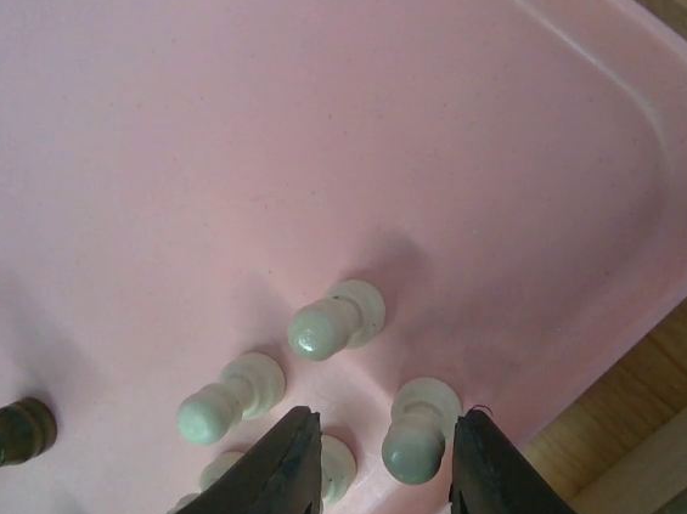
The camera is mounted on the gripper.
In the photo, the pink tray at pixel (x=502, y=148) is found to the right of the gripper.
The gripper's remaining advance to be level with the pink tray at pixel (x=502, y=148) is three centimetres.
